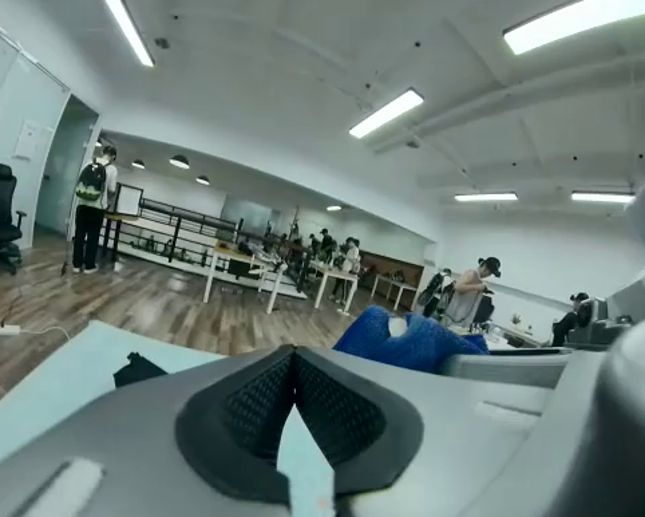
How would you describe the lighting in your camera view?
The room is lit by bright ceiling lights that look overexposed, while some areas further back are darker.
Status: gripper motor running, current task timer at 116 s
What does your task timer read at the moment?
My task timer reads 116 seconds.
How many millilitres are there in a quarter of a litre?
250 millilitres
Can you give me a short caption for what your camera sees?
Wide-angle view of people in a busy workshop
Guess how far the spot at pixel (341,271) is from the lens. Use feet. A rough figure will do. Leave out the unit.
14
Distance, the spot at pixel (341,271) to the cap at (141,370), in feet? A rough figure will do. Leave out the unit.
14
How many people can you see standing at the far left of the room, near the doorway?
One person
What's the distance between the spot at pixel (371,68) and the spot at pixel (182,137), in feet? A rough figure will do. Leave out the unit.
11
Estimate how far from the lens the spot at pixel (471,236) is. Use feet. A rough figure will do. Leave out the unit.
16
